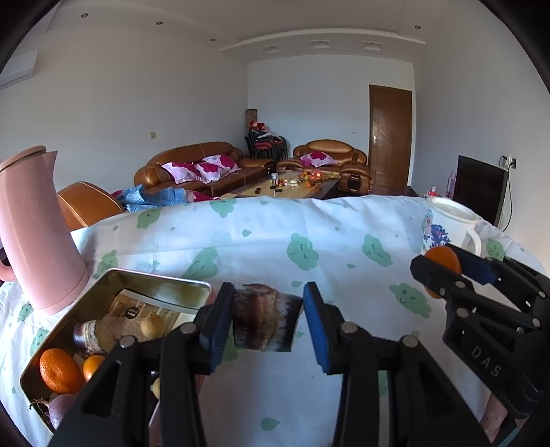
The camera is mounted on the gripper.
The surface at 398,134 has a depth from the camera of 3.2 meters.
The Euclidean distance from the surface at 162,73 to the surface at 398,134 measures 4.3 meters.
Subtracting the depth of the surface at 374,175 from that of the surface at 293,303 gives -3.6 meters.
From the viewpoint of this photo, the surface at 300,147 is 3.7 meters away.
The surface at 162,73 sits 2.0 meters from the camera.
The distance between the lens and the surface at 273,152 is 3.7 meters.
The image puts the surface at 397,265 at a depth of 0.3 meters.
